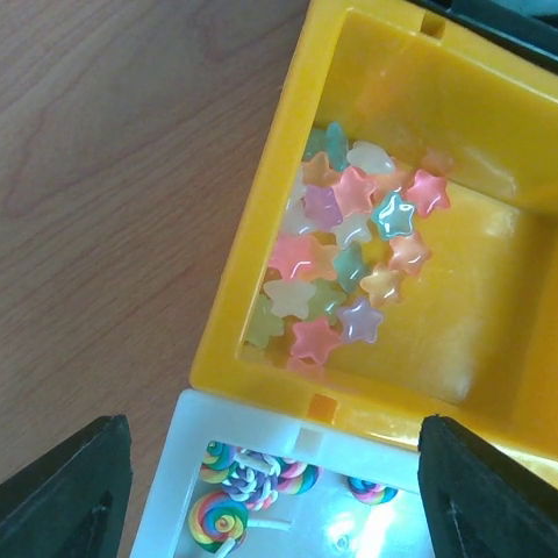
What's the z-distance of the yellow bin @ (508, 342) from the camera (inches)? 8.6 inches.
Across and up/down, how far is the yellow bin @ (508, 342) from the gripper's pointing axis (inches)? Right: 4.4 inches; down: 1.9 inches.
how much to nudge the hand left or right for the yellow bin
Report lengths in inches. Right: 4.4 inches.
